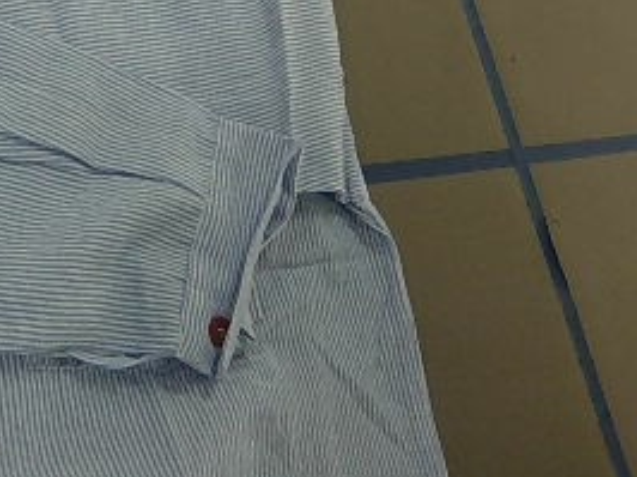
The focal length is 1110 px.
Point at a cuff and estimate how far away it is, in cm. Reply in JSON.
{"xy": [252, 202], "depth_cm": 49.2}
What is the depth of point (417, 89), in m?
0.592
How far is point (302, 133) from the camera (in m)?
0.517
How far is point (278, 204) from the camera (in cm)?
50.2
